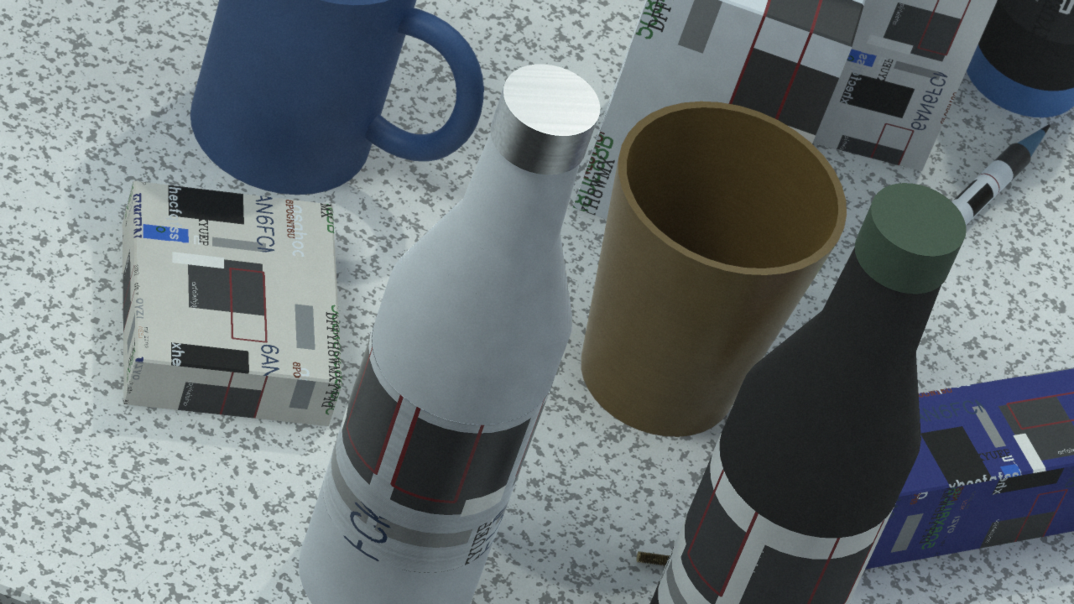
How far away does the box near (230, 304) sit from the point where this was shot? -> The estimated depth of the box near (230, 304) from the camera is 1.54 m.
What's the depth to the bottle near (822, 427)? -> The distance between the lens and the bottle near (822, 427) is 1.39 m.
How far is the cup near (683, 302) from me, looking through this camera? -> The cup near (683, 302) is at a depth of 1.52 m.
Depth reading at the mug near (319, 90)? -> In this image, the depth of the mug near (319, 90) is roughly 1.58 m.
